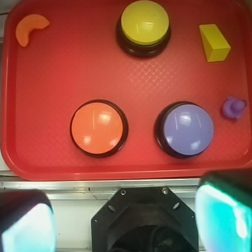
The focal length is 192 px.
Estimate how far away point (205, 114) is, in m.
0.267
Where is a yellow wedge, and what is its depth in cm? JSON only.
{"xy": [215, 42], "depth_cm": 29.1}
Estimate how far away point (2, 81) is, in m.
0.296
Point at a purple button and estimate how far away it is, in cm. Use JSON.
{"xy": [184, 130], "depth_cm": 26.5}
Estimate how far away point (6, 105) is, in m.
0.293
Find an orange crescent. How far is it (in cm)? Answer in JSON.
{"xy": [29, 28], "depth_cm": 30.7}
